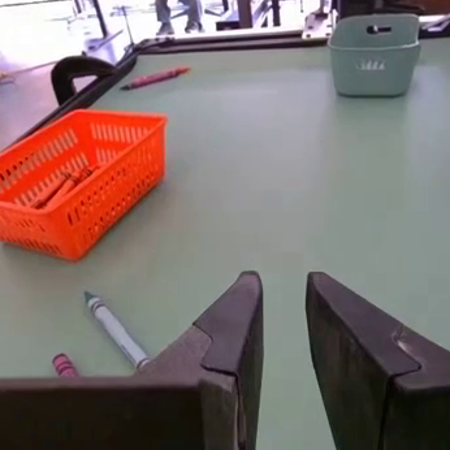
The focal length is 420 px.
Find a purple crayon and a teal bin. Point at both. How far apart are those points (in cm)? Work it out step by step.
Purple crayon: pixel (68, 367), depth ≈ 25.5 cm
Teal bin: pixel (358, 59), depth ≈ 51.2 cm
Gap in the image plane ≈ 37.7 cm
Depth gap = 51.2 - 25.5 = 25.7 cm
Straight-line distance = √(gap in the image plane² + depth gap²) = √(37.7² + 25.7²) = 45.6 cm
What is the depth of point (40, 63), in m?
3.449
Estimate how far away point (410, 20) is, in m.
0.582
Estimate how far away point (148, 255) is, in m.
0.336
